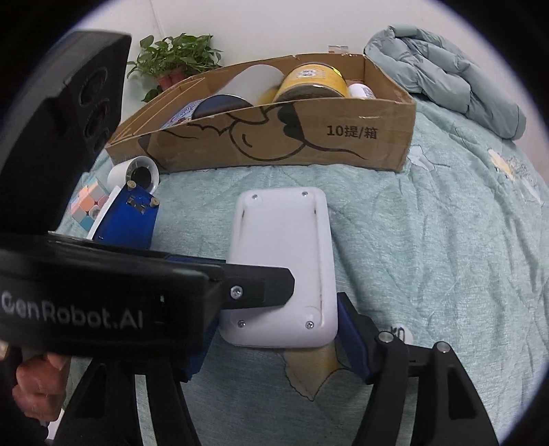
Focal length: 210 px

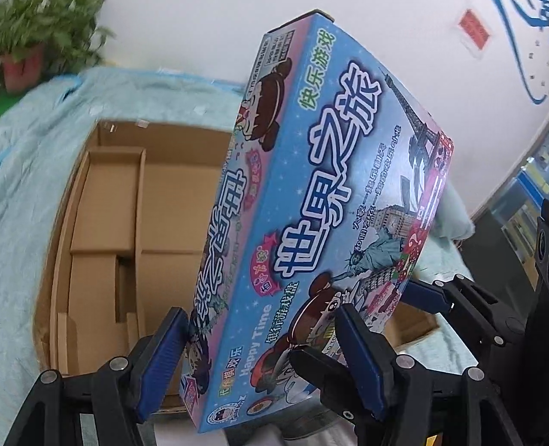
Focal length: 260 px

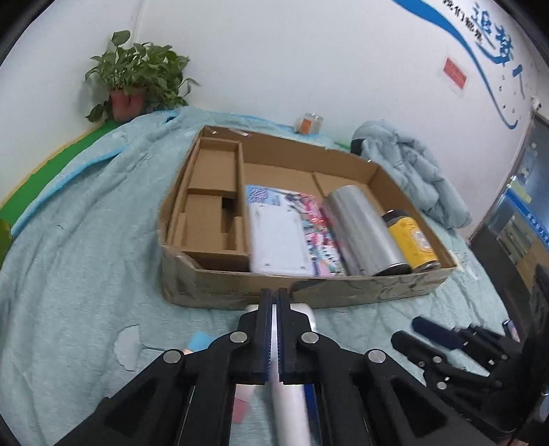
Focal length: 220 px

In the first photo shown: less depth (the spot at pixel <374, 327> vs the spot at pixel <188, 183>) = the spot at pixel <374, 327>
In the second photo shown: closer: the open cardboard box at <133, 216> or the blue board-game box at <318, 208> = the blue board-game box
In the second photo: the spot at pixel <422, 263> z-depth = 552 mm
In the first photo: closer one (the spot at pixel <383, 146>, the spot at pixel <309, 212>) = the spot at pixel <309, 212>
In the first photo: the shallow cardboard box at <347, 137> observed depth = 173 mm
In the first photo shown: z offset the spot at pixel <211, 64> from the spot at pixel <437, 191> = 579 mm
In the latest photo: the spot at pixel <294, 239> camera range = 242 mm
